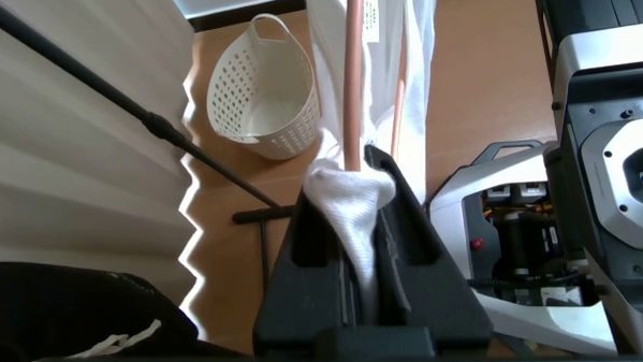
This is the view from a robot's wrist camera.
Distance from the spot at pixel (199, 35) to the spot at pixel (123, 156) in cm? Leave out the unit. 87.6
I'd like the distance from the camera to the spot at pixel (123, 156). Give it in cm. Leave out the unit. 106.0
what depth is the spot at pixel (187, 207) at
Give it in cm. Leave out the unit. 142.9
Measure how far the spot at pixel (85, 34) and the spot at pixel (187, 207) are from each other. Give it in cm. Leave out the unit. 71.6
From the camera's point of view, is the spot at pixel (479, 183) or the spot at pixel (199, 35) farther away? spot at pixel (199, 35)
